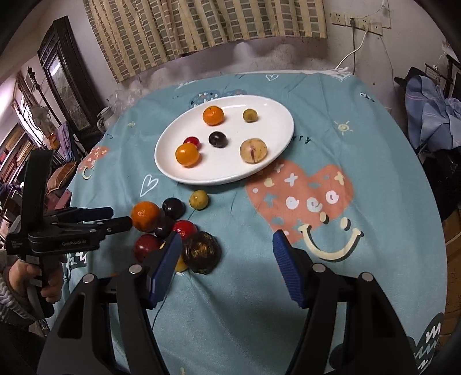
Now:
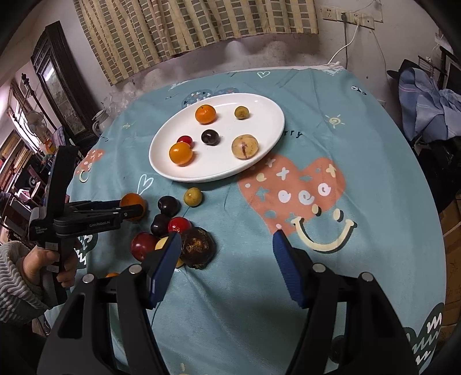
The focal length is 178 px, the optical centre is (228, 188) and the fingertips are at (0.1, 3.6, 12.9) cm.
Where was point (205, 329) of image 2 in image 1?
[206, 335]
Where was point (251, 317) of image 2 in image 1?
[253, 323]
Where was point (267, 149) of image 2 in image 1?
[276, 154]
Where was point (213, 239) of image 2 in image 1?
[218, 244]
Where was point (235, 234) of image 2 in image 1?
[240, 240]
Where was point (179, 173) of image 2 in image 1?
[184, 174]
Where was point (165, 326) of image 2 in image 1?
[166, 330]
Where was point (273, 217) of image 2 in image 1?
[280, 224]
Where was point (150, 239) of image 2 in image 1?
[153, 241]
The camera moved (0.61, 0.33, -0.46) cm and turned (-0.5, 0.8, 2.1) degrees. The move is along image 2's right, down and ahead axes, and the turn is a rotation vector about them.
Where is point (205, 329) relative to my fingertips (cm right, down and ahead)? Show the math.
Match in image 1: (206, 335)
Lens distortion: too large to triangulate
Depth by eye ≈ 14.6 cm
Right of the camera ≈ -2.5 cm
Down from the camera ≈ 15.3 cm
Offset = (right, down, depth) - fingertips = (-2.5, 15.3, 14.6) - (0.1, 3.6, 12.9) = (-2.6, 11.7, 1.7) cm
If I closed now, would that point be between the fingertips? no
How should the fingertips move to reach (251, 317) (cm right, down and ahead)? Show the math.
Match in image 1: (253, 323)
Lens distortion: too large to triangulate
Depth by eye ≈ 14.7 cm
Right of the camera ≈ 2.4 cm
Down from the camera ≈ 13.3 cm
Offset = (right, down, depth) - fingertips = (2.4, 13.3, 14.7) - (0.1, 3.6, 12.9) = (2.3, 9.7, 1.8) cm
If I closed now, would that point be between the fingertips? no
